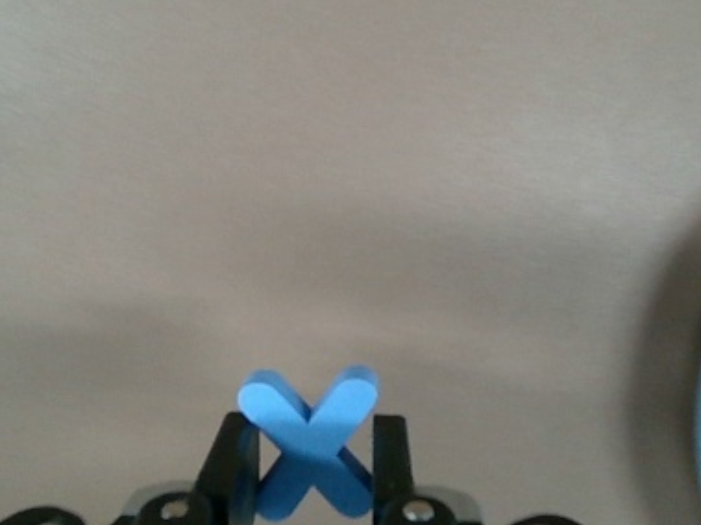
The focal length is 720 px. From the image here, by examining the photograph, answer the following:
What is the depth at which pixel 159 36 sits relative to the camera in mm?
214

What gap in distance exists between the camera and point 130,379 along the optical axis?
0.229 m

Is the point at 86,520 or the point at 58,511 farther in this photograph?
the point at 86,520

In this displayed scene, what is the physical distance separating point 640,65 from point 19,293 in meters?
0.215

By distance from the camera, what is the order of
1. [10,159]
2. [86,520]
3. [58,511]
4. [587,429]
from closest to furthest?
[58,511] → [10,159] → [86,520] → [587,429]

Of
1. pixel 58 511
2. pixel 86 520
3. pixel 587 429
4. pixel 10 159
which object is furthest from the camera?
pixel 587 429

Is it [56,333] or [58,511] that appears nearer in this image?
[58,511]

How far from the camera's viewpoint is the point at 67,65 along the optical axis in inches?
8.32

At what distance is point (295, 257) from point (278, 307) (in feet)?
0.056

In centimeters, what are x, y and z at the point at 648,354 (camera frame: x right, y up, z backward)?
(10.6, -3.2, -25.6)

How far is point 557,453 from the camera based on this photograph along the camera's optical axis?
10.10 inches

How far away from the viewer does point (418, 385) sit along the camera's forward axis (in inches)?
9.63

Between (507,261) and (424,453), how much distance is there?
0.071 meters

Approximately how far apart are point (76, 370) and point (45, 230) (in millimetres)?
45

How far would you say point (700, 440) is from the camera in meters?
0.265

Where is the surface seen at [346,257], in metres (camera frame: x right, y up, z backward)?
(-0.001, 0.002, -0.234)

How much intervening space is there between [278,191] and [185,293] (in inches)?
1.70

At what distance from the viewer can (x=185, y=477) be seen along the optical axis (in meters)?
0.238

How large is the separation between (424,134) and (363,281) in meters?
0.052

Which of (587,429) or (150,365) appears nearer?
(150,365)

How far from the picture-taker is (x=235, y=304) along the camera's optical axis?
231 mm

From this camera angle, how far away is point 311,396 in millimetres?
239

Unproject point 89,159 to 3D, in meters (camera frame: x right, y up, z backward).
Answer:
(-0.079, 0.031, -0.217)
